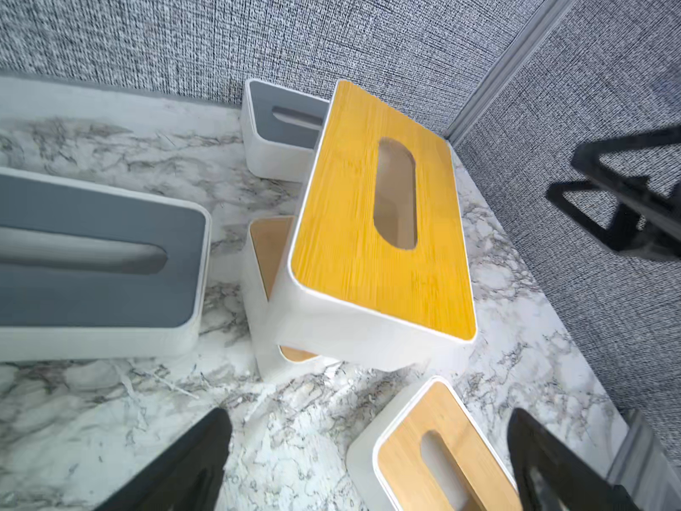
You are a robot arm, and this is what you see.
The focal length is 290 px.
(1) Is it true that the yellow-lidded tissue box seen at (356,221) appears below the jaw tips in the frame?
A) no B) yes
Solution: A
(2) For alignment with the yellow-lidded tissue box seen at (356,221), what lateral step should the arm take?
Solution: 4 millimetres to the left
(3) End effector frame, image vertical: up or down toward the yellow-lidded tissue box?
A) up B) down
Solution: A
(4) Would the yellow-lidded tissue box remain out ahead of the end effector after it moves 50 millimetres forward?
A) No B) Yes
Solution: B
